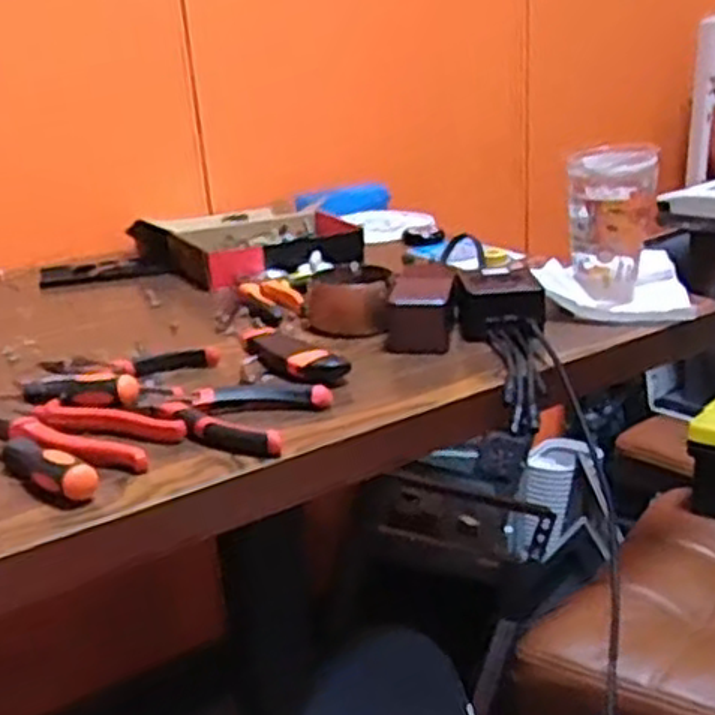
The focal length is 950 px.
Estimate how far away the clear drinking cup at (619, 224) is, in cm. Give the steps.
Opposite edges: (614, 145), (613, 303)
Actual size: about 15.6 cm
Size in the image = sqrt((614 - 613)^2 + (303 - 145)^2) = 158 px
Distance = focal length * actual size / size in the image = 950 * 15.6 / 158 = 93.8 cm
